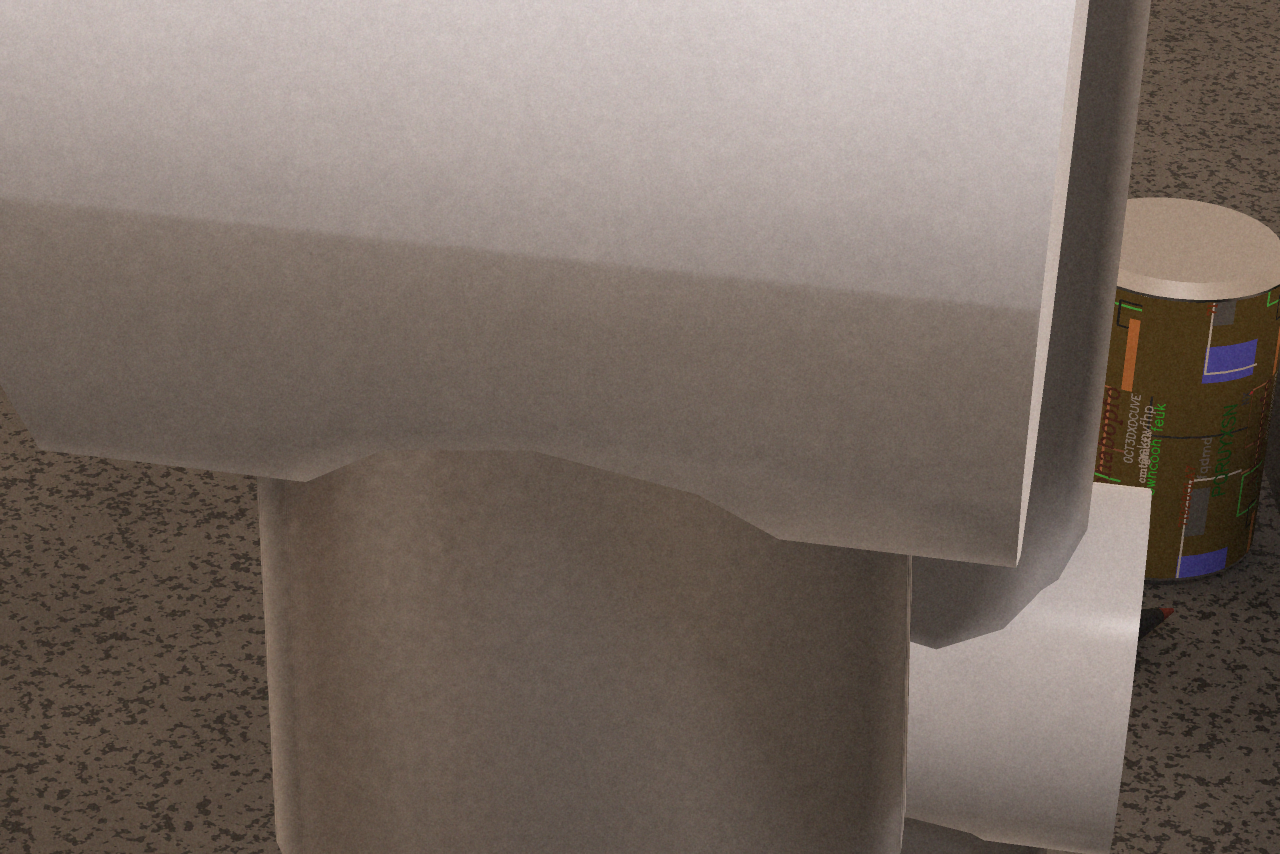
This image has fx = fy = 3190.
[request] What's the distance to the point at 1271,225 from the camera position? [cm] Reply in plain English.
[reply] Relative to the camera, the point at 1271,225 sits at a depth of 131.0 centimetres.
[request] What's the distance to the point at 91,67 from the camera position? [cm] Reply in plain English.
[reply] Relative to the camera, the point at 91,67 sits at a depth of 23.0 centimetres.
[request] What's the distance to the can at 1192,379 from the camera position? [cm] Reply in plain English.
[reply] Relative to the camera, the can at 1192,379 sits at a depth of 100.9 centimetres.
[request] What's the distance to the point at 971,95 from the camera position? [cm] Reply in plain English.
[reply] Relative to the camera, the point at 971,95 sits at a depth of 22.1 centimetres.
